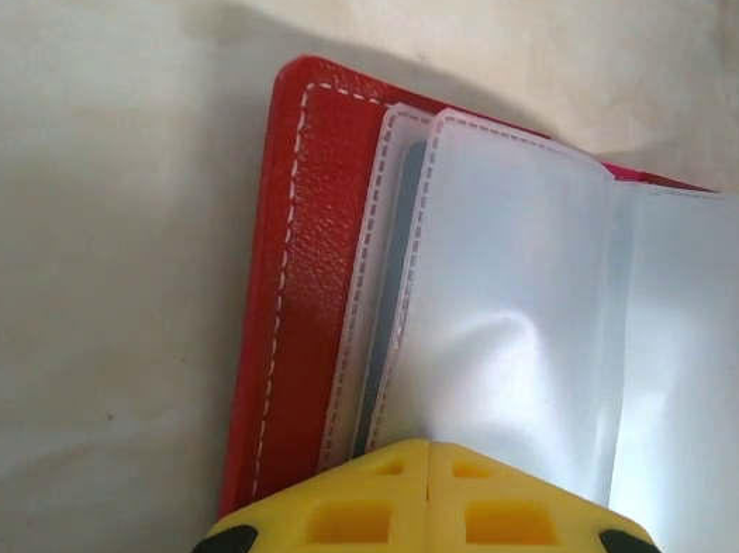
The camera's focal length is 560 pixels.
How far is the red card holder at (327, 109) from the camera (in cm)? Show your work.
Real size ≈ 6.2 cm
Edge pixels: (222, 483), (366, 77)
Size in the image = √((366 − 222)² + (483 − 77)²) = 431 px
Depth = focal length × real size ÷ size in the image = 560 × 6.2 ÷ 431 = 8.1 cm
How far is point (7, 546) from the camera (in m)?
0.06
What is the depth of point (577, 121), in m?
0.13
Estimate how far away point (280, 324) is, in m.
0.08
